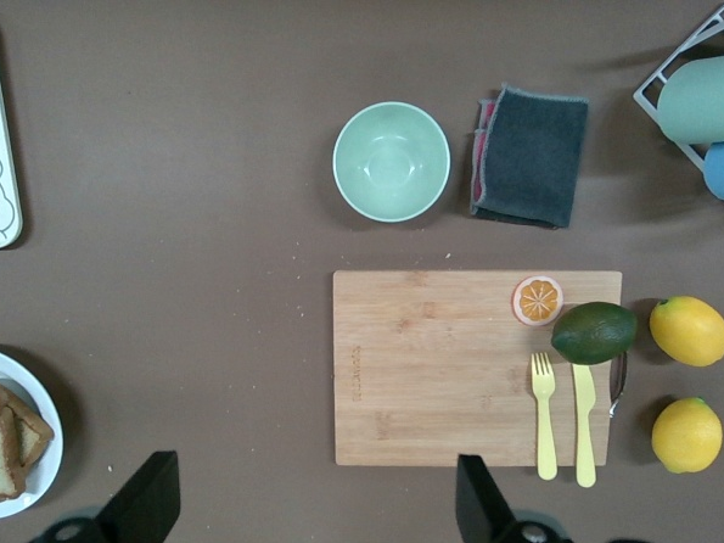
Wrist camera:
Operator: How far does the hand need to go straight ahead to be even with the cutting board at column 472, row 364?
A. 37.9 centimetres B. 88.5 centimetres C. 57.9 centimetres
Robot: A
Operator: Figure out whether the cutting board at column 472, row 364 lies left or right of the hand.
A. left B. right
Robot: B
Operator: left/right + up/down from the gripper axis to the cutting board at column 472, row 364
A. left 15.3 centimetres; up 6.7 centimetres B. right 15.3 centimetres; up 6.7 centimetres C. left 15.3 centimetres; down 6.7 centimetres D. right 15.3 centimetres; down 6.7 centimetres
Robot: D
